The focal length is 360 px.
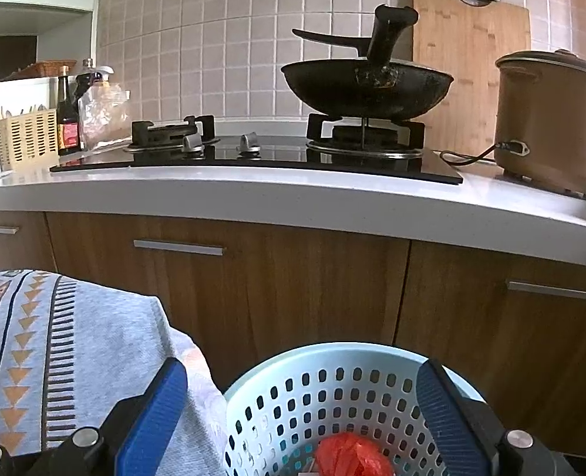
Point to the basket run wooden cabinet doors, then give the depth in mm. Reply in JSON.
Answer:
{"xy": [306, 281], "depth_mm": 450}

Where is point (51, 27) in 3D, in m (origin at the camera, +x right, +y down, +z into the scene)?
(-0.907, -0.823, 0.967)

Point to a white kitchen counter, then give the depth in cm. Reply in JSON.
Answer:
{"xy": [248, 187], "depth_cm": 41.1}

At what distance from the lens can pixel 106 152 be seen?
730 millimetres

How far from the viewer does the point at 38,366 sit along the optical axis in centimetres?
25.6

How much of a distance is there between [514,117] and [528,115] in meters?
0.036

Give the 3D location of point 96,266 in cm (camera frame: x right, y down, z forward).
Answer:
(-33.0, 4.1, 54.1)

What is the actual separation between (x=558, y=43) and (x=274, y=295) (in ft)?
3.211

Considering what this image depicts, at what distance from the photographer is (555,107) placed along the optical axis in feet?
1.450

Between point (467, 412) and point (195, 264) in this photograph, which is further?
point (195, 264)

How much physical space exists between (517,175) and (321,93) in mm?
384

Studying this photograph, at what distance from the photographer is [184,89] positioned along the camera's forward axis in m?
0.992

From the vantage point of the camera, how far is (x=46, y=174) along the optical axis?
576mm

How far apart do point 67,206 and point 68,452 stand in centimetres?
54.5

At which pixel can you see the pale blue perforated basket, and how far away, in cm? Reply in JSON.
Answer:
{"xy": [259, 422], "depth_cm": 35.3}

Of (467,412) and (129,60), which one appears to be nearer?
(467,412)

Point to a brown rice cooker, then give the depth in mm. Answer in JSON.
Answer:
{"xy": [559, 122], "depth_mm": 445}

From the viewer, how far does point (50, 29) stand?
97.5 cm

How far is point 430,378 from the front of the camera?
99 millimetres

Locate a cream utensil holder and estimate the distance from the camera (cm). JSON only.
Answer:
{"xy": [24, 137], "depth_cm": 73.4}

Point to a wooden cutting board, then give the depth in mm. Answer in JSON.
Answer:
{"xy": [471, 46], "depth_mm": 726}

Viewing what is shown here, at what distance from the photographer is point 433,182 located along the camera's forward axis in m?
0.433

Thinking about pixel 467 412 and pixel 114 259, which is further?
pixel 114 259
